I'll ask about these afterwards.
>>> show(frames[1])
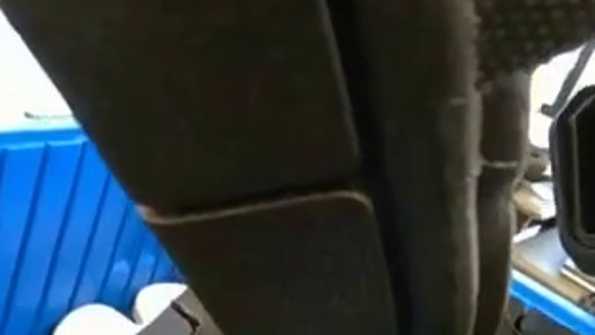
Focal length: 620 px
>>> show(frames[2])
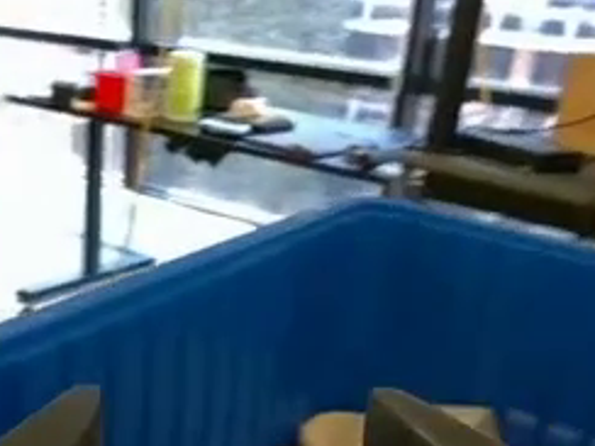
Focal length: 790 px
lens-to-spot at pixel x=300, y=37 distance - 395.5 cm
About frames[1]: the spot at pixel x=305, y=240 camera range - 5.7 cm
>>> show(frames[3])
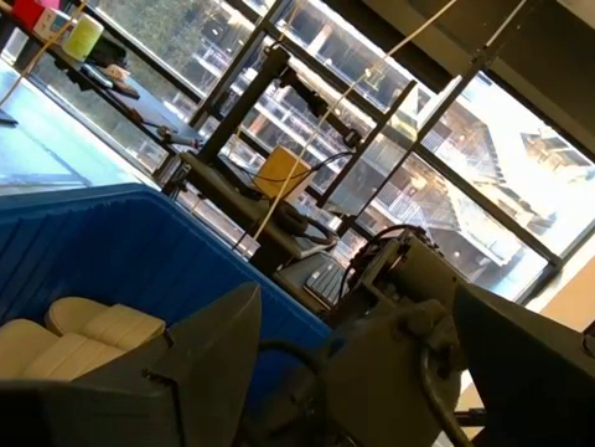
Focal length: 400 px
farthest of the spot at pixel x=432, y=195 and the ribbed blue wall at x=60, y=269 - the spot at pixel x=432, y=195
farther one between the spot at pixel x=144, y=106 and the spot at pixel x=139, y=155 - the spot at pixel x=139, y=155
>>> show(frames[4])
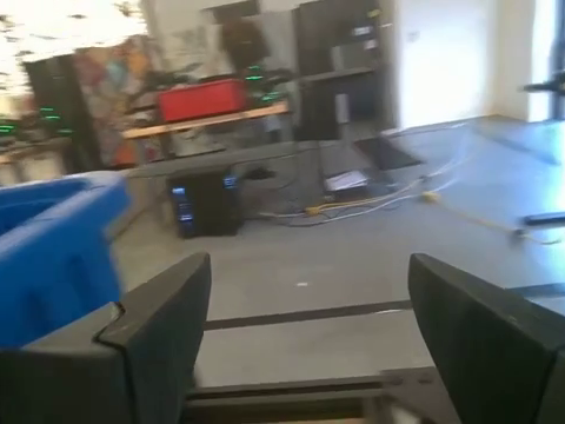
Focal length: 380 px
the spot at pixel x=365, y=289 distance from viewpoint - 189.1 cm
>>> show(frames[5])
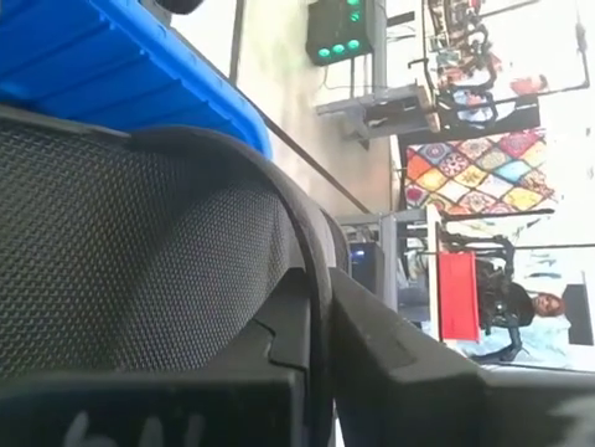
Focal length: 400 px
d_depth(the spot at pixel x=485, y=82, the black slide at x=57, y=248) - 311.8 cm
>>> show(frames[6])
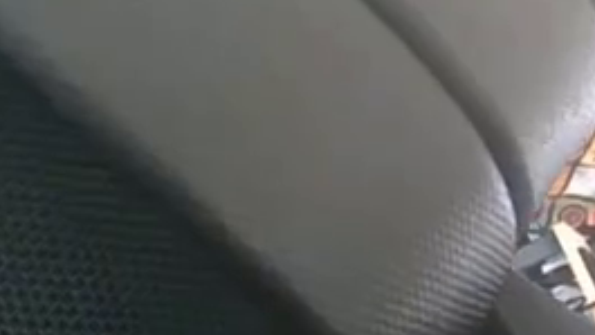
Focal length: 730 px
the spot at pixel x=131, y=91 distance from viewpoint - 7.2 cm
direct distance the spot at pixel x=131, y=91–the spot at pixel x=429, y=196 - 3.4 cm
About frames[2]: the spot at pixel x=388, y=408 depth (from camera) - 9.9 cm
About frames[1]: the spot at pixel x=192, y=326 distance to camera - 7.0 cm
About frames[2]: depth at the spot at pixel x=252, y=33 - 409.3 cm
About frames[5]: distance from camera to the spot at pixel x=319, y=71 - 331.8 cm
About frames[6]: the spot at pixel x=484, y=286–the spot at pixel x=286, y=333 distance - 2.6 cm
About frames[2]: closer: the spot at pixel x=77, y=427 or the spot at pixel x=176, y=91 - the spot at pixel x=77, y=427
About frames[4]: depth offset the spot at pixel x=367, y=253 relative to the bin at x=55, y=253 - 205.3 cm
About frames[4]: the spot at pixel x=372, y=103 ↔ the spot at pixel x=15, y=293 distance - 343.0 cm
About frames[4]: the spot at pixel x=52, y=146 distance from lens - 321.3 cm
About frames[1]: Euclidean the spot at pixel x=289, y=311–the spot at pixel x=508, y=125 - 2.7 cm
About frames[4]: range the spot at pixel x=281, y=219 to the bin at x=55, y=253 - 274.4 cm
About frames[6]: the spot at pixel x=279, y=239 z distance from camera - 7.3 cm
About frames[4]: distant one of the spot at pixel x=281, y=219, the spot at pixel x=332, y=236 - the spot at pixel x=281, y=219
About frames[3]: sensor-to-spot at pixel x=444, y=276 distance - 27.4 cm
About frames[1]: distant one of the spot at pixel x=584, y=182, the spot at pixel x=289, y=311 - the spot at pixel x=584, y=182
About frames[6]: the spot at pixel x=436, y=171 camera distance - 8.1 cm
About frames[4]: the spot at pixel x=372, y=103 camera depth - 330.5 cm
